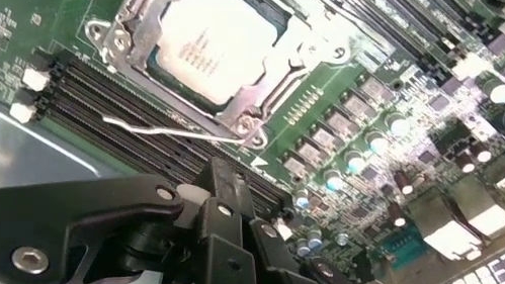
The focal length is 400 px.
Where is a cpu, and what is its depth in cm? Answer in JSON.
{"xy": [214, 43], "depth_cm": 17.4}
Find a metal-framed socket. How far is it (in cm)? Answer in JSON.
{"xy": [137, 8], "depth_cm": 17.0}
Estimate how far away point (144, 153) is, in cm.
22.1
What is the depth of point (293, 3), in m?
0.17
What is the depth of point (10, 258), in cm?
6.8
